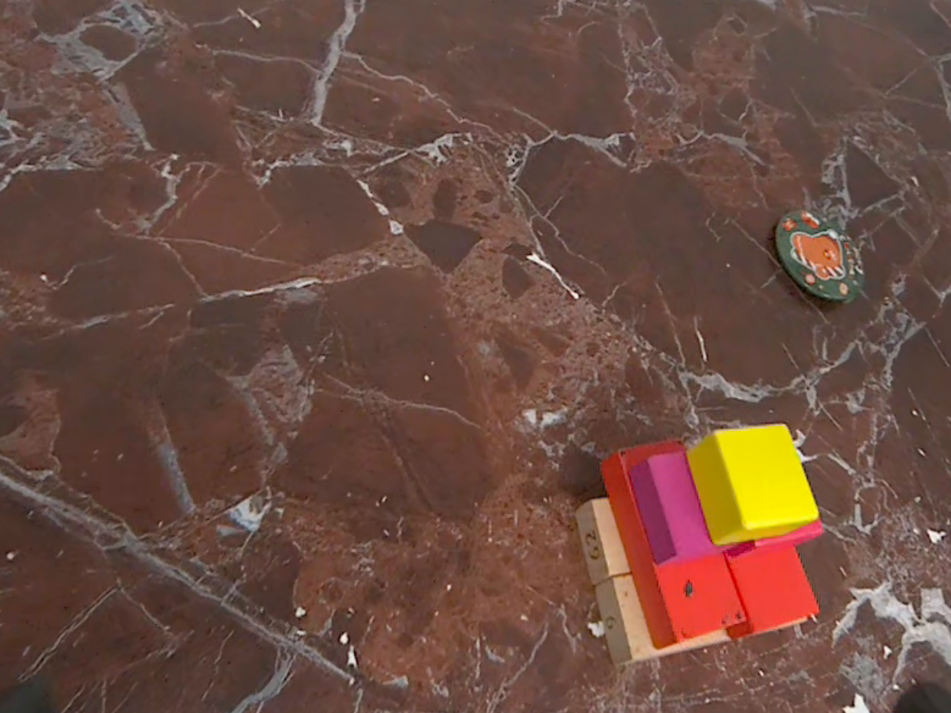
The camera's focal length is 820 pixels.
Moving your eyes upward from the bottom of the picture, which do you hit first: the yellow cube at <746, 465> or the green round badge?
the yellow cube

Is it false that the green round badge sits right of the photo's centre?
no

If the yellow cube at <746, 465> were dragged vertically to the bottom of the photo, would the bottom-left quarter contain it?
no

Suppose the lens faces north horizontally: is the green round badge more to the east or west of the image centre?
east

